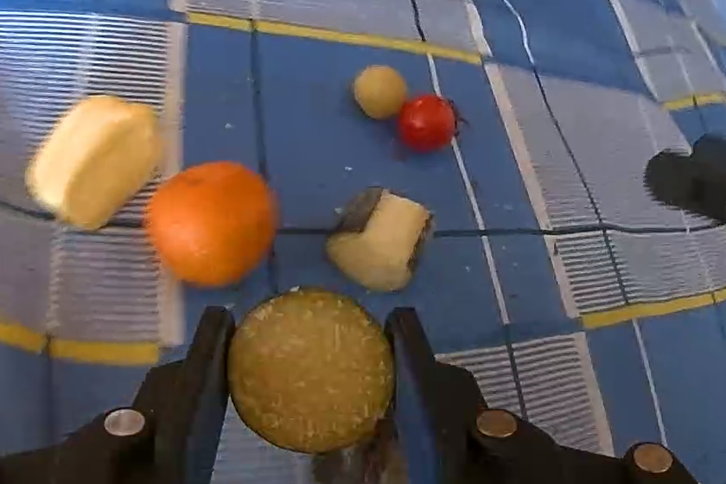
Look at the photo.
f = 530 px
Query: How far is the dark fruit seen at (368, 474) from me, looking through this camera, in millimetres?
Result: 136 mm
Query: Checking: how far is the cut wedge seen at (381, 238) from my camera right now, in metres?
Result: 0.178 m
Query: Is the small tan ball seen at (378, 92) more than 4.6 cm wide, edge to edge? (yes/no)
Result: No
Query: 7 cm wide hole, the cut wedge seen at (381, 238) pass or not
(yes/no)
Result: Yes
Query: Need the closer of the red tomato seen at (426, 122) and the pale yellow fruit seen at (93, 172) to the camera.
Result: The pale yellow fruit
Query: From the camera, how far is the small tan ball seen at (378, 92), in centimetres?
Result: 23.4 cm
